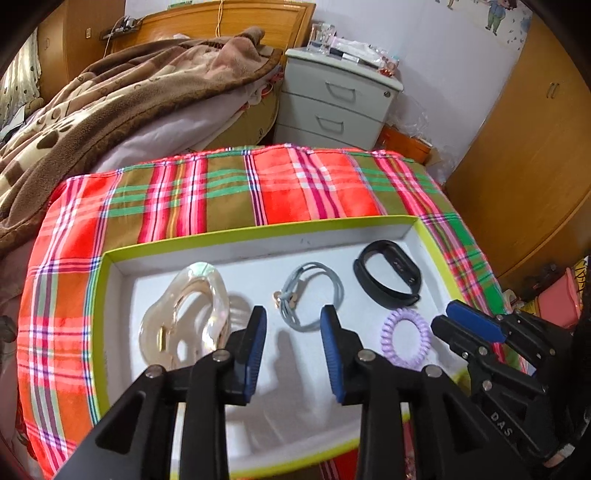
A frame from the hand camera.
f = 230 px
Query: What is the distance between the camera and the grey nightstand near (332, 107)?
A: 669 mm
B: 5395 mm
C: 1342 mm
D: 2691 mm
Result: A
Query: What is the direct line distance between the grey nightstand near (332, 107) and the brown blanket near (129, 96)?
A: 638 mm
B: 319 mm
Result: A
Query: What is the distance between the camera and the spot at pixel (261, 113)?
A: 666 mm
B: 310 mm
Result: A
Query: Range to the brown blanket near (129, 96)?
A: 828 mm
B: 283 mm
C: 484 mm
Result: B
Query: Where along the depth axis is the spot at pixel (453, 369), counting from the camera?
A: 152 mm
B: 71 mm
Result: A
